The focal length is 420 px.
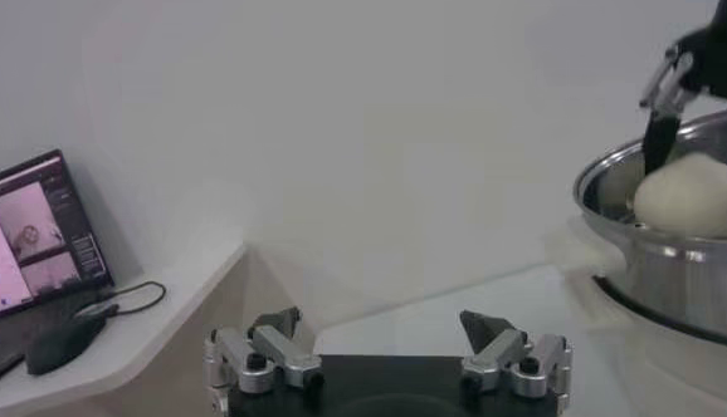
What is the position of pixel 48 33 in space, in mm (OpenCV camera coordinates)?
(-506, -281, 665)

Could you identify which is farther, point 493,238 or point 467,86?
point 493,238

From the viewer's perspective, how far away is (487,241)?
0.689 m

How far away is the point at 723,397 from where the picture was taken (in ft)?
0.914

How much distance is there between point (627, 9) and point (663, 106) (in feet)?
1.212

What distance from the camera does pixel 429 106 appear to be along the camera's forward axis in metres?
0.641

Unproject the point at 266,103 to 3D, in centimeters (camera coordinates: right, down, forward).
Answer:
(-15.6, -16.7, 66.4)

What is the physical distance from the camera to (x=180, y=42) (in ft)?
2.132

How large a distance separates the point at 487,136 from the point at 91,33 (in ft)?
2.126

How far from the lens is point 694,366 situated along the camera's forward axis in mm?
284

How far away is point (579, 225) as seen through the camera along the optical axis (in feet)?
1.167

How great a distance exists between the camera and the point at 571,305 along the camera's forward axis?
0.368 metres

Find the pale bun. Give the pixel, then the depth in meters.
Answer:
(692, 194), 0.284 meters

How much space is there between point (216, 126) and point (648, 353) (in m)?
0.639

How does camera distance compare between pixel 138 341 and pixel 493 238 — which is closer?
pixel 138 341

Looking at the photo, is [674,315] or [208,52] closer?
[674,315]

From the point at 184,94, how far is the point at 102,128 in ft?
0.530

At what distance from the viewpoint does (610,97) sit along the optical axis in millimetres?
610
